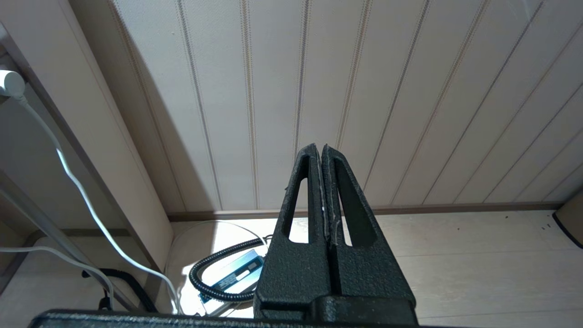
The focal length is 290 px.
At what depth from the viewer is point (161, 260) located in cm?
89.4

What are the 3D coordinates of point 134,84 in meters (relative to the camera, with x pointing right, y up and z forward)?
(-0.372, 0.189, 0.686)

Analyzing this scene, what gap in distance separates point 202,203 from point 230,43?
1.978ft

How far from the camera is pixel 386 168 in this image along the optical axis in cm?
86.7

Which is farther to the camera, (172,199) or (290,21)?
(172,199)

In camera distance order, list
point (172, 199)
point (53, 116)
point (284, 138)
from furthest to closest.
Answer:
1. point (172, 199)
2. point (284, 138)
3. point (53, 116)

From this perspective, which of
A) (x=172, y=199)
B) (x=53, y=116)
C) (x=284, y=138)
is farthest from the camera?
(x=172, y=199)

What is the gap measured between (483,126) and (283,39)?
534 mm

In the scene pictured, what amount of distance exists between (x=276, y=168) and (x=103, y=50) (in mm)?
508

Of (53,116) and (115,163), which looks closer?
(53,116)

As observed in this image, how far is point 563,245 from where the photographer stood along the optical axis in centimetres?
83.7

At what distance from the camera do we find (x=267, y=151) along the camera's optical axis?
32.74 inches

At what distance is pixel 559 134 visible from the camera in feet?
2.373

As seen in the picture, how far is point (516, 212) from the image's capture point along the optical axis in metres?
0.911

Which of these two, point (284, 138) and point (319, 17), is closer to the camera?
point (319, 17)

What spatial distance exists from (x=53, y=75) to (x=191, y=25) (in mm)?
253

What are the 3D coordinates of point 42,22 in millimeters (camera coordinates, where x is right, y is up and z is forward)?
(-395, 226, 459)

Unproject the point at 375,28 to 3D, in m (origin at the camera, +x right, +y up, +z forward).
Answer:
(0.162, 0.269, 0.574)

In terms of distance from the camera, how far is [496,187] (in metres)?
0.880

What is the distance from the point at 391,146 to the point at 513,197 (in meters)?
0.460

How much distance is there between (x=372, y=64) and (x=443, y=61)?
14.8cm

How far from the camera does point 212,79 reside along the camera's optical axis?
67.2 cm

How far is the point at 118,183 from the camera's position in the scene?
2.201 ft
